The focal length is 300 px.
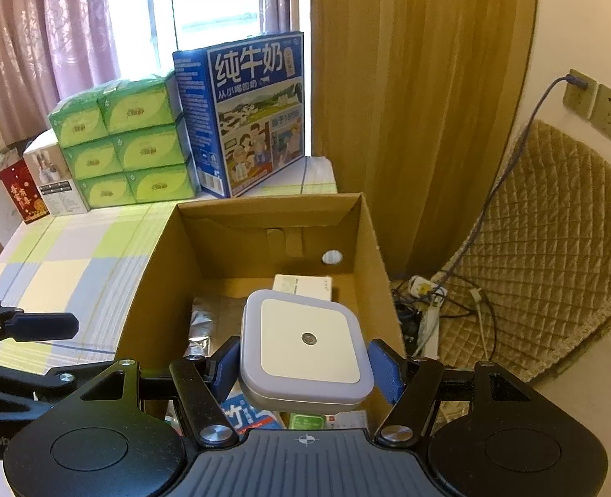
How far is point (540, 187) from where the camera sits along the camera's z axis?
18.67 inches

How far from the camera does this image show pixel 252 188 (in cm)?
56.5

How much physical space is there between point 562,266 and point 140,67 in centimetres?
175.7

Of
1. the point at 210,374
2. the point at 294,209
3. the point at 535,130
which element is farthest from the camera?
the point at 535,130

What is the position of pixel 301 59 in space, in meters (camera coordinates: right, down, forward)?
(-0.006, -0.357, 0.502)

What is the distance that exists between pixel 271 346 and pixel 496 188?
687 millimetres

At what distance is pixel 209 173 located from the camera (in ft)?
1.700

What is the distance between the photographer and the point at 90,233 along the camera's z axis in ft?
1.614

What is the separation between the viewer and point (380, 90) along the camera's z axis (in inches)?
21.62

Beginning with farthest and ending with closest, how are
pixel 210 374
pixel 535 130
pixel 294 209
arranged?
pixel 535 130
pixel 294 209
pixel 210 374

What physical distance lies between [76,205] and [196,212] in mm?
420

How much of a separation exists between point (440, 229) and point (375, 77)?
477 millimetres

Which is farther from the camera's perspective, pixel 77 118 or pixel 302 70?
pixel 302 70

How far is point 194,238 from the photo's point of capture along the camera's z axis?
1.169ft

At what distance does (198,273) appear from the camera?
1.261 ft

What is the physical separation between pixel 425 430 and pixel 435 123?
683 mm

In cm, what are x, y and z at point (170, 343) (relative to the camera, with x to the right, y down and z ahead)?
(-13.8, 9.5, 28.2)

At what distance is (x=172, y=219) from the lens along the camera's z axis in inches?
12.32

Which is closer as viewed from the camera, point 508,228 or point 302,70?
point 302,70

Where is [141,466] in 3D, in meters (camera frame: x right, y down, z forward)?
(-0.030, 0.039, 0.039)

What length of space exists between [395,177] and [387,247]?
0.235 metres

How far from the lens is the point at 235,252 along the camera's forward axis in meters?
0.374

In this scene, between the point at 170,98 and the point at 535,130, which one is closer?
the point at 170,98
